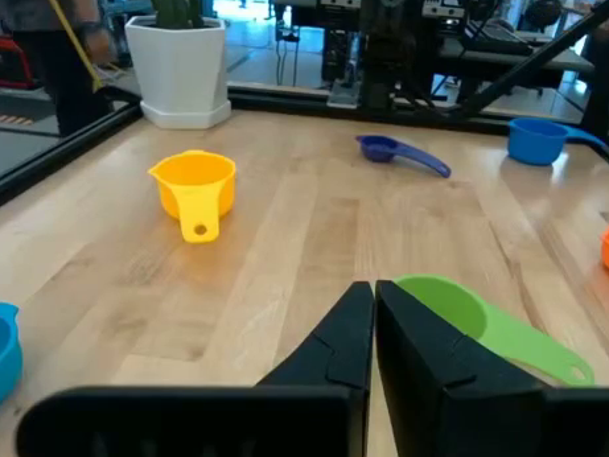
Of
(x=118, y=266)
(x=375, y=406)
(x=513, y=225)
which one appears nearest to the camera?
(x=375, y=406)

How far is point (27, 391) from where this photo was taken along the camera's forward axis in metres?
0.264

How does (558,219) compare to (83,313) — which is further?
(558,219)

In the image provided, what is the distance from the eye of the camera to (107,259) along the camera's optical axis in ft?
1.234

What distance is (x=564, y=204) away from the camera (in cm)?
49.5

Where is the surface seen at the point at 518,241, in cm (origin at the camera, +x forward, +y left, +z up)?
(42.0, -21.8, -1.3)

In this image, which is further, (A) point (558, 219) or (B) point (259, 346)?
(A) point (558, 219)

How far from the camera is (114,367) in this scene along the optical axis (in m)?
0.280

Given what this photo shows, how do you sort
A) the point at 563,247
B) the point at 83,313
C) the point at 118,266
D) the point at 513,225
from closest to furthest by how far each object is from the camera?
1. the point at 83,313
2. the point at 118,266
3. the point at 563,247
4. the point at 513,225

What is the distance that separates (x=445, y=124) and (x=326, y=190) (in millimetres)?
337

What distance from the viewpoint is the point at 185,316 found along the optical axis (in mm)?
321

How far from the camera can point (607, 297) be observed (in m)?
0.349

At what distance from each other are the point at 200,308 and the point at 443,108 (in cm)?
58.2

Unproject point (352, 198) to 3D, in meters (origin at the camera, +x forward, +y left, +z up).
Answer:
(0.486, -0.055, 0.034)

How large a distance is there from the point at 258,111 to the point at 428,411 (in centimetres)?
72.5

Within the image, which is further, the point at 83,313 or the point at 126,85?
the point at 126,85

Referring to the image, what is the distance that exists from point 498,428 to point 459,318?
25.8cm

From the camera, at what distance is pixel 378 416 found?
0.827 ft

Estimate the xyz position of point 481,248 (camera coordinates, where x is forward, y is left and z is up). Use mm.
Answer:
(407, -173, -20)

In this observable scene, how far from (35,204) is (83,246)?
4.15 inches

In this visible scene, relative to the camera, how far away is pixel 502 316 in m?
0.271

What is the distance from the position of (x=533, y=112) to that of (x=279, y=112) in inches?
19.64

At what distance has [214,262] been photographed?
0.379 meters
